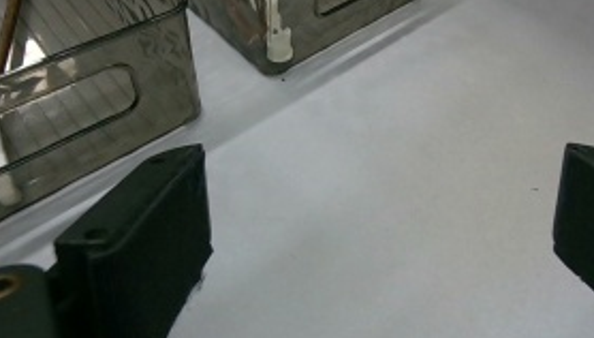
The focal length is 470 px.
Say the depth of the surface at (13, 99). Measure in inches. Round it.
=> 7 in
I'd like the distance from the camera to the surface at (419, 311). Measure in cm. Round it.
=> 21 cm
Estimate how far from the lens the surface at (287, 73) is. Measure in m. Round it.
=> 0.29 m
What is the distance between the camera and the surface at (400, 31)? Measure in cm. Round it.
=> 32 cm
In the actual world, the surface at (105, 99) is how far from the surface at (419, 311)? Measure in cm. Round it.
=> 20 cm
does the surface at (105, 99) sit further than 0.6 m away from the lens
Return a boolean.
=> false
